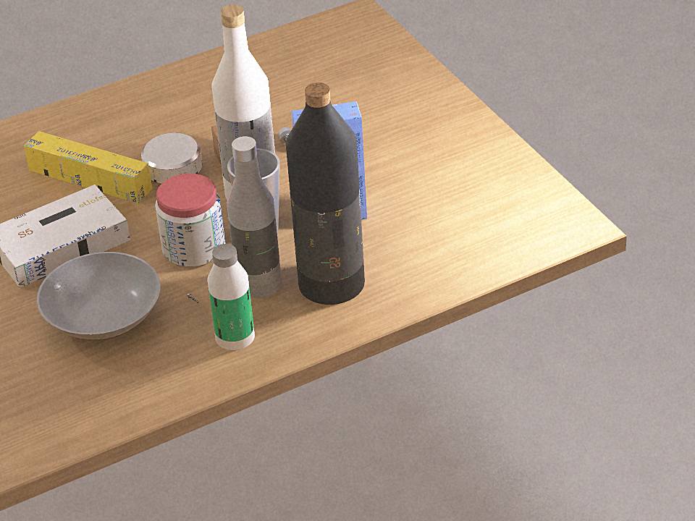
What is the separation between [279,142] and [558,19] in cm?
185.3

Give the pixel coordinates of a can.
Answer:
[171, 156]

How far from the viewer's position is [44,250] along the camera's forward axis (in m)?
2.326

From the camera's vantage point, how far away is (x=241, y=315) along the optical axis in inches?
85.97

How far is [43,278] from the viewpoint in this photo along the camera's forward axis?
7.677 feet

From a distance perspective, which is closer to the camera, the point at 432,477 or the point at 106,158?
the point at 106,158

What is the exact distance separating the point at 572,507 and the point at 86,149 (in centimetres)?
113.8

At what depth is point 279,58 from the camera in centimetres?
270.8

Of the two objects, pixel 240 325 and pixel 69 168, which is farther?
pixel 69 168

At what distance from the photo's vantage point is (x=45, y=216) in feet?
7.810

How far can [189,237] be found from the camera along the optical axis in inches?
90.64

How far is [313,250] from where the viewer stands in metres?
2.217

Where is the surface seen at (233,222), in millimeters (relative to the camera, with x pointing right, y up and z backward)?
(-145, 48, -2218)

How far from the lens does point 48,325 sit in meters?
2.269

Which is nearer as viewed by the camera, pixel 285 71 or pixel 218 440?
pixel 285 71

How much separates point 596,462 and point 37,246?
1.250m

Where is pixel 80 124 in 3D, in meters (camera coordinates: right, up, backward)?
(-0.398, 0.202, -2.602)

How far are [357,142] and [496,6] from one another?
2.076 m

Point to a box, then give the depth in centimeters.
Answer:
(88, 166), 245.3 centimeters
